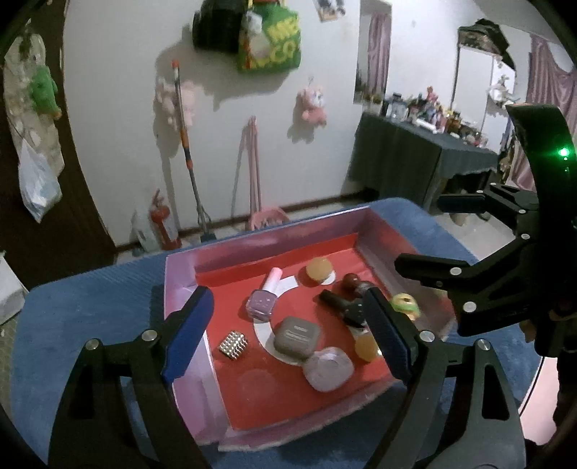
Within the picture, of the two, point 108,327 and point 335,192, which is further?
point 335,192

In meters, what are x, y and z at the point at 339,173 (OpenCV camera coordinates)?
(0.401, -0.428, 1.620)

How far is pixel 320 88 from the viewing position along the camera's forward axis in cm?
111.9

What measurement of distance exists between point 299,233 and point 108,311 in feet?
1.069

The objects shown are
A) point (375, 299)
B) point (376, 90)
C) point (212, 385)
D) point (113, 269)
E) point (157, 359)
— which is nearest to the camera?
point (157, 359)

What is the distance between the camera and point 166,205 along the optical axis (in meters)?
1.241

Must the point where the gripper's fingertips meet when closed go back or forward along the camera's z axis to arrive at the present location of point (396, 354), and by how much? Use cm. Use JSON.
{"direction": "back", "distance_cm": 6.3}

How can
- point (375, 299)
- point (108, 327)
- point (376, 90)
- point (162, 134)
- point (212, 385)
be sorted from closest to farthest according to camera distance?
point (375, 299) < point (212, 385) < point (108, 327) < point (162, 134) < point (376, 90)

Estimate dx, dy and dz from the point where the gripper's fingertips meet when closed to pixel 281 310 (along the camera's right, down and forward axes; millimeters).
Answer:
(-6, 70, 147)

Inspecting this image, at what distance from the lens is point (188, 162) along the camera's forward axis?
99.4 cm

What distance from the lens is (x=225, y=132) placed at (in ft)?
3.689

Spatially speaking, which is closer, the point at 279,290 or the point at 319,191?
the point at 279,290

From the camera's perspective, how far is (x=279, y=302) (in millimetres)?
288

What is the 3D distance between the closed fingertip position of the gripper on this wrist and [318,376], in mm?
131

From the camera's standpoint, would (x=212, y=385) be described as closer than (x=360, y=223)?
Yes

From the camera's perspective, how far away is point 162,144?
101.3 cm

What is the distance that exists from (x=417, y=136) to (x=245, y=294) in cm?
119.7

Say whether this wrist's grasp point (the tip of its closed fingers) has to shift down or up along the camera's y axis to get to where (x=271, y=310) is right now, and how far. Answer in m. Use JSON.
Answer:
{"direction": "down", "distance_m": 0.064}

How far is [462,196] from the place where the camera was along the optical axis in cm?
16.2

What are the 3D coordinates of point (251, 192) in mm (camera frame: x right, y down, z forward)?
(-221, -239, 1399)

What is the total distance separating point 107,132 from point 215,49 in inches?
28.05

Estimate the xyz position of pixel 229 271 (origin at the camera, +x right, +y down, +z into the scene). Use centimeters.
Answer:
(-7.8, 5.7, 29.5)

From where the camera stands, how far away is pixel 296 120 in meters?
1.238

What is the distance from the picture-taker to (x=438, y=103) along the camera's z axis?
139.9 cm

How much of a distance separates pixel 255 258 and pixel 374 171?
53.65 inches

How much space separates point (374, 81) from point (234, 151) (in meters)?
1.087

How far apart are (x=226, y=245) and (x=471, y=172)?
1.699 meters
